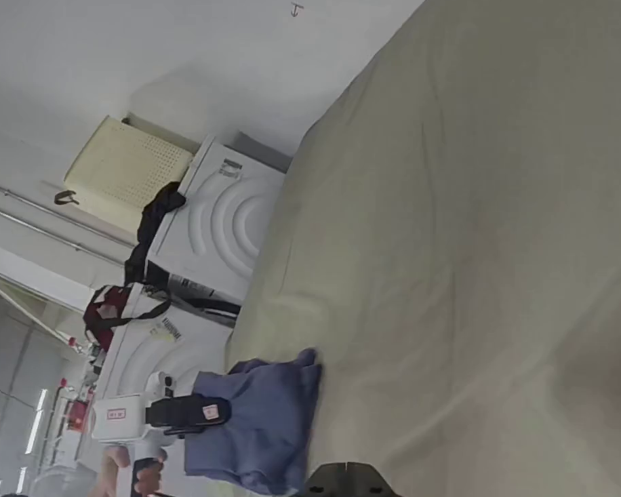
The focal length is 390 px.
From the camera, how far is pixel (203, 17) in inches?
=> 43.9
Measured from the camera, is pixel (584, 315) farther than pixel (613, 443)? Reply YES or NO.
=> YES.
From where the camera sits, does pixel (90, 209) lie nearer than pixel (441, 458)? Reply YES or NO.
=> NO.
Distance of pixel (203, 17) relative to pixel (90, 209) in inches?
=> 36.2
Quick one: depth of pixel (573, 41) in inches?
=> 9.4
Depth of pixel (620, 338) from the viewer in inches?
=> 5.3
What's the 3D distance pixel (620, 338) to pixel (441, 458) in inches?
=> 5.2
